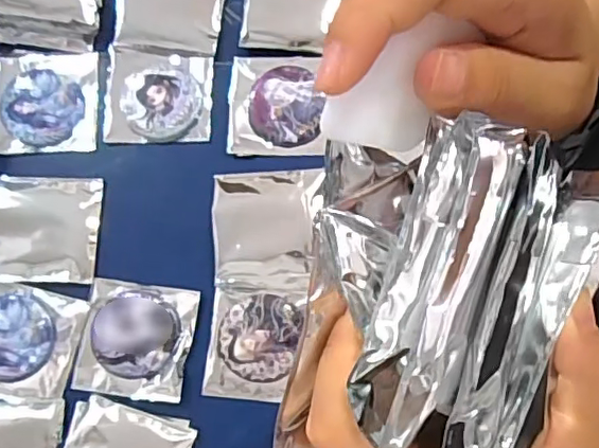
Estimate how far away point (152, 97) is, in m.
0.547
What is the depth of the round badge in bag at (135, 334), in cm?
51.0
